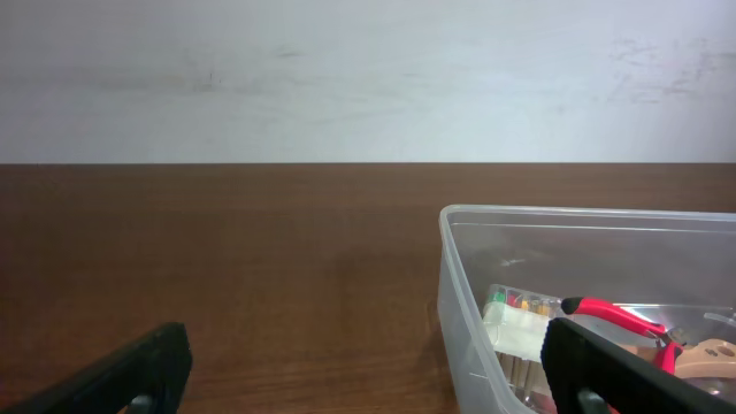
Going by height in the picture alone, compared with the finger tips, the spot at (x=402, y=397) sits lower.
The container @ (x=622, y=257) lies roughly 0.33 meters from the fingertips.
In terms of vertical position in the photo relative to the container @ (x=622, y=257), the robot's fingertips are further down.
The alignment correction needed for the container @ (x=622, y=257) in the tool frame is 0.23 meters right and 0.11 meters down.
